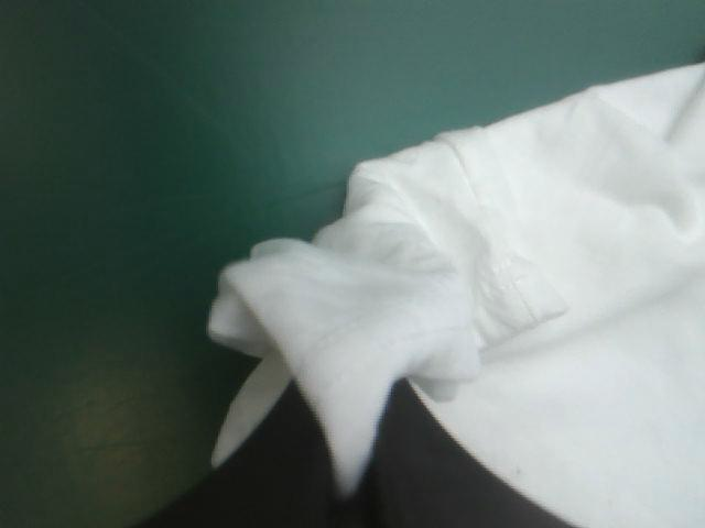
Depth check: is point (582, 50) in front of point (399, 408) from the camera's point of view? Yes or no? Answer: no
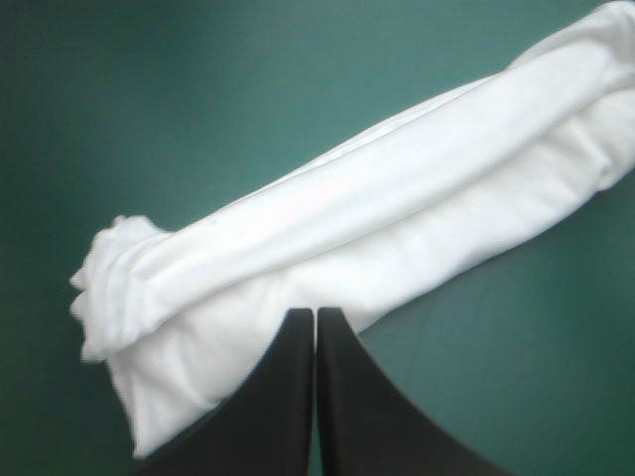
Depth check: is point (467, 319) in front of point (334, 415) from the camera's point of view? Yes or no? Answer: no
